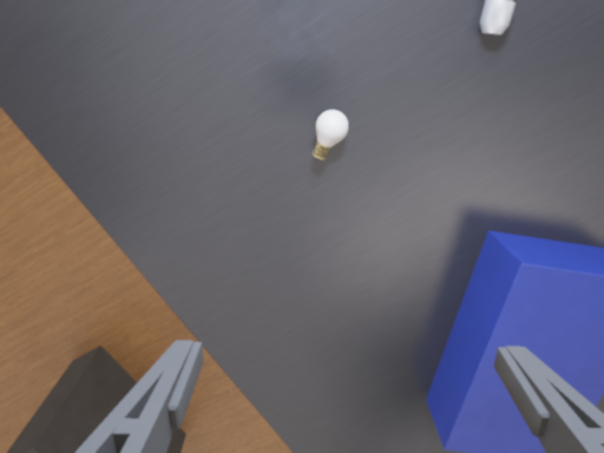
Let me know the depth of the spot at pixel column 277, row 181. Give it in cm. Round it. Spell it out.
Thirty-eight centimetres

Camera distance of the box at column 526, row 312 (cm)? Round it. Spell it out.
Thirty-six centimetres

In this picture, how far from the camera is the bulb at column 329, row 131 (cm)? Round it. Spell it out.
Thirty-four centimetres

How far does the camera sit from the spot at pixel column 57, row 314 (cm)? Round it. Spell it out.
One hundred fifty-three centimetres

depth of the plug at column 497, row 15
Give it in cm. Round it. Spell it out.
Thirty-one centimetres

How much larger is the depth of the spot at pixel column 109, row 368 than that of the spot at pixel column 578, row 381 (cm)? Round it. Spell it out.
One hundred seventeen centimetres

